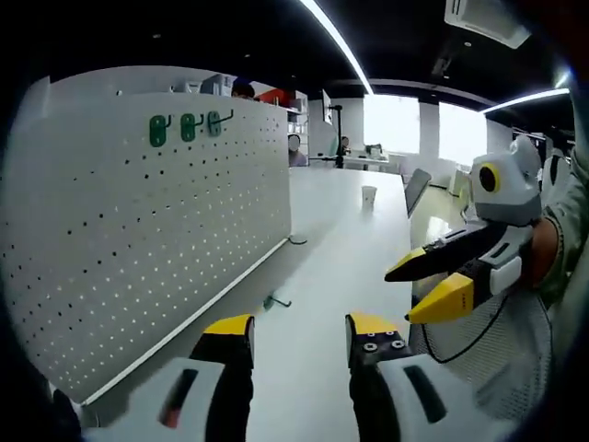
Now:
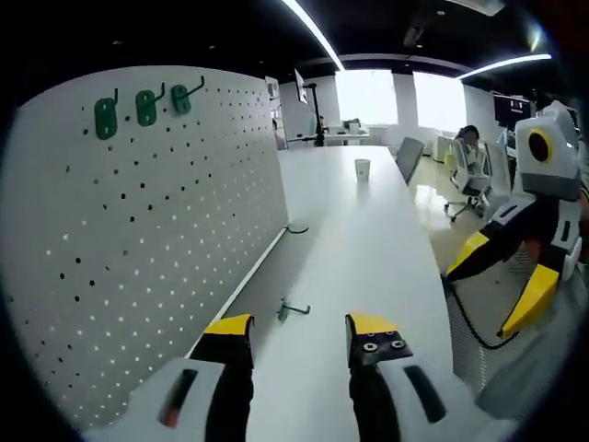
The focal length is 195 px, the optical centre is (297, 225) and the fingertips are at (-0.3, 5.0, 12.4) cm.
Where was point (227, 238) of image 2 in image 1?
[226, 242]
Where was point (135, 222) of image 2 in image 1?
[155, 215]
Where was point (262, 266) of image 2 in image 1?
[257, 269]
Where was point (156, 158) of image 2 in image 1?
[192, 167]
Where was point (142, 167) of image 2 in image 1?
[180, 171]
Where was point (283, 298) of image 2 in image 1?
[272, 292]
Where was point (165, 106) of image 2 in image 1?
[202, 128]
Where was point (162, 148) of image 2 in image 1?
[197, 160]
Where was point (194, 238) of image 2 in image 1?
[200, 236]
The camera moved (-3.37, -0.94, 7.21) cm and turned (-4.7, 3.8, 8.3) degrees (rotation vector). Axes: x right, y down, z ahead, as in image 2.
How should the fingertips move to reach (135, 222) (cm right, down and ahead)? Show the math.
Match in image 1: (155, 215)
Lens distortion: too large to triangulate
Depth: about 14.8 cm
Right of the camera: about -16.5 cm
Down from the camera: about -0.3 cm
Offset = (right, down, depth) - fingertips = (-16.5, -0.3, 14.8) - (-0.3, 5.0, 12.4) = (-16.2, -5.3, 2.4) cm
Between the fingers? no
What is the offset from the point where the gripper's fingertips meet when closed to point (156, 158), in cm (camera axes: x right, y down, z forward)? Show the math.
Match in image 1: (192, 167)
Lens distortion: too large to triangulate
Depth: about 16.4 cm
Right of the camera: about -15.4 cm
Down from the camera: about -7.3 cm
Offset = (right, down, depth) - fingertips = (-15.4, -7.3, 16.4) - (-0.3, 5.0, 12.4) = (-15.1, -12.3, 4.0) cm
Between the fingers? no
